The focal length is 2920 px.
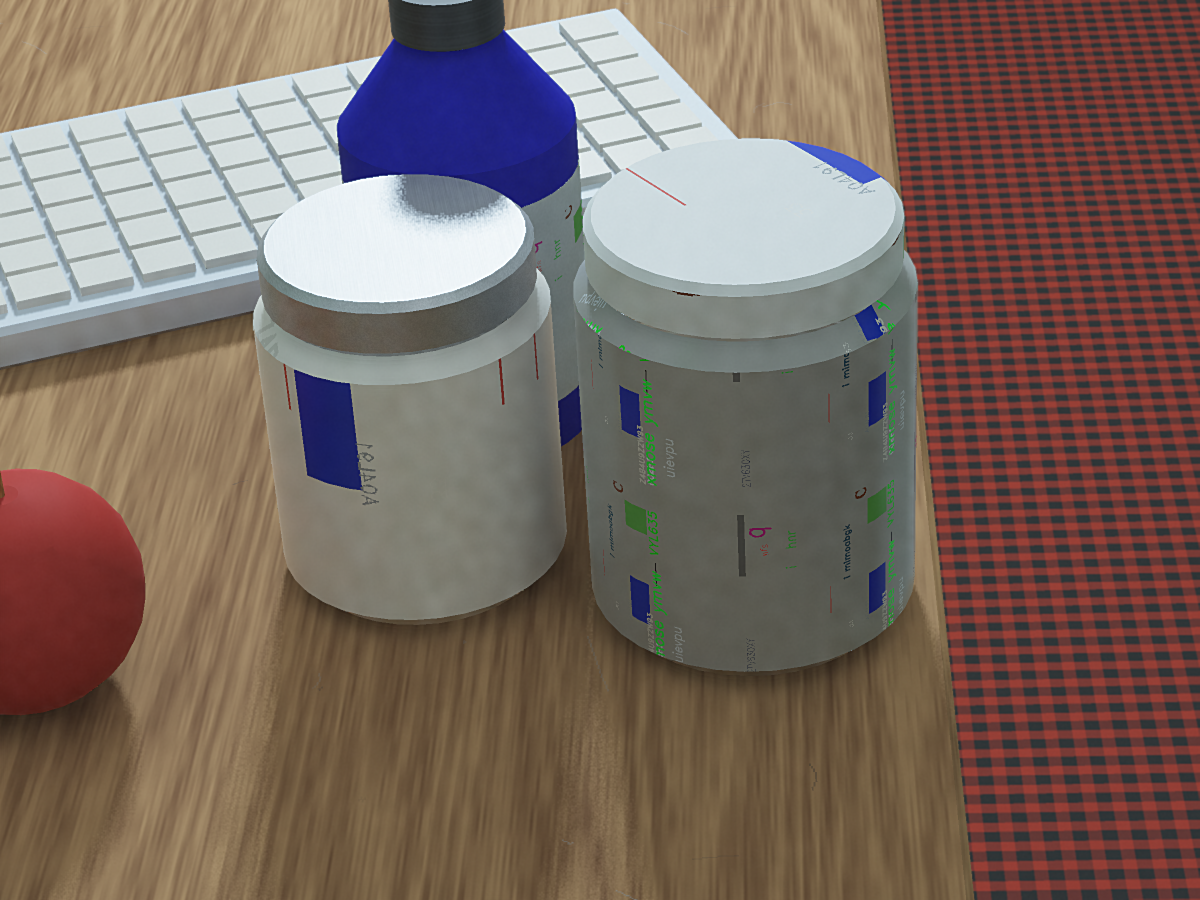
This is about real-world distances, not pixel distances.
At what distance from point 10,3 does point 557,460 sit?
1.408ft

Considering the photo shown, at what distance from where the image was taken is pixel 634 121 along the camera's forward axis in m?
0.937

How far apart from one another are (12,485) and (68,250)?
0.635 feet

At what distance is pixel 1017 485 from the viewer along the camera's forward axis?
2.145m

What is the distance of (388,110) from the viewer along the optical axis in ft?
2.493

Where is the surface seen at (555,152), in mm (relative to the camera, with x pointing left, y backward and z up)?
(12, -766, 78)

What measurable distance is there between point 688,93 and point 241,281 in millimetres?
174

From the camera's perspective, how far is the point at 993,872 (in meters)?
1.794

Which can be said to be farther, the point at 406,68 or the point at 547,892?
the point at 406,68

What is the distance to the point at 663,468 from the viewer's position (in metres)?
0.686

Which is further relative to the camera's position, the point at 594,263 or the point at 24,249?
the point at 24,249

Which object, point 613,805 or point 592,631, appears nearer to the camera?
point 613,805

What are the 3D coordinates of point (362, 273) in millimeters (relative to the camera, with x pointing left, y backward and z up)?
(57, -703, 42)

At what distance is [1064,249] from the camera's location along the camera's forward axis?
2.433 meters

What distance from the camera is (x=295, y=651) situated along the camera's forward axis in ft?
2.420

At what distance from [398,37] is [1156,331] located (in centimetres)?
163.4

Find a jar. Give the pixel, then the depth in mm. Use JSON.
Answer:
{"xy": [748, 404], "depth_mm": 669}

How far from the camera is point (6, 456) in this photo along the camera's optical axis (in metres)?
0.821
